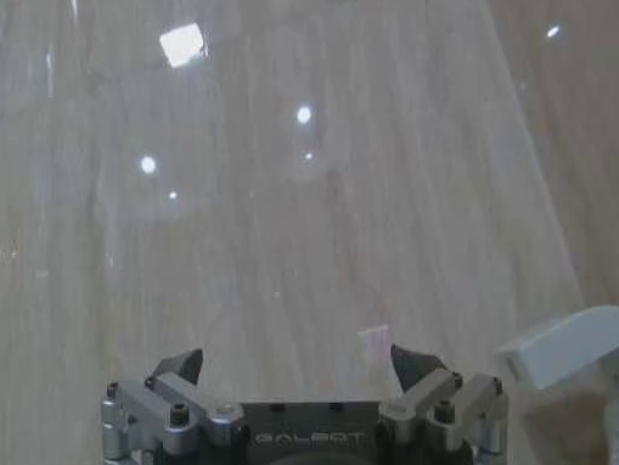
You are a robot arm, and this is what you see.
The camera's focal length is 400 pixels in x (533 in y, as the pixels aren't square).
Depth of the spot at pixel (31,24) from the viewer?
60.5 centimeters.
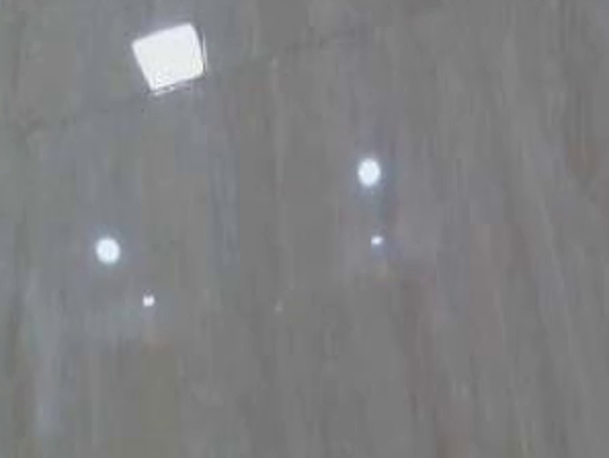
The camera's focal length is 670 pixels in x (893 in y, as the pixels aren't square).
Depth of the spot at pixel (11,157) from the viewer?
70.1 centimeters.
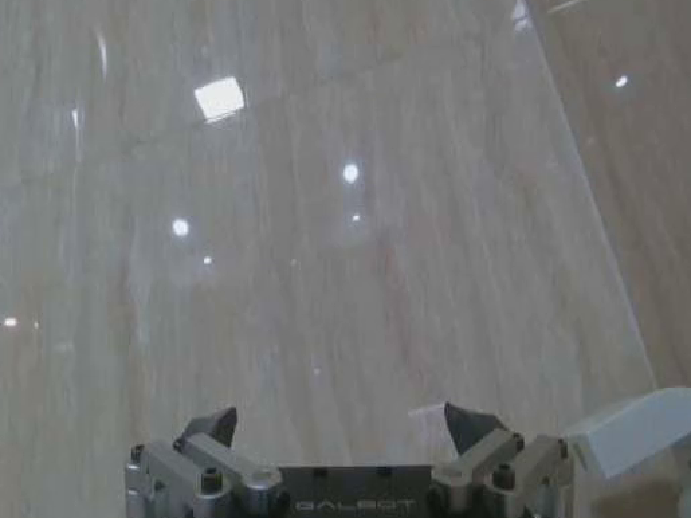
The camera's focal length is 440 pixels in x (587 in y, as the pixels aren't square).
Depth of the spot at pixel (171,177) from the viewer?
64.2 centimeters.
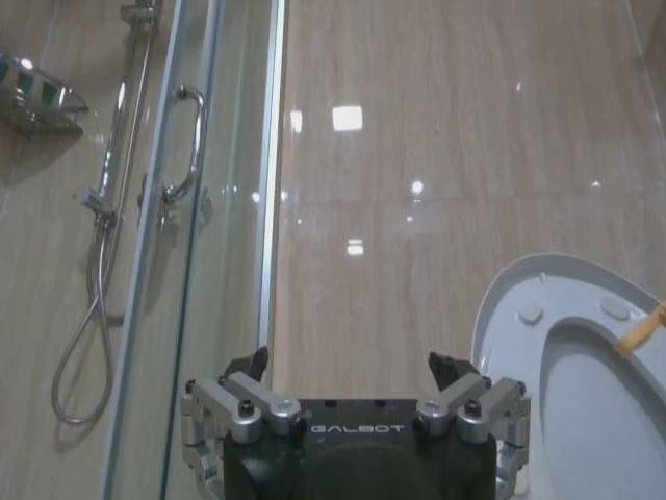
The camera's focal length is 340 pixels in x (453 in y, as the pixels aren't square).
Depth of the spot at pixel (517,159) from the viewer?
86.0 centimeters.
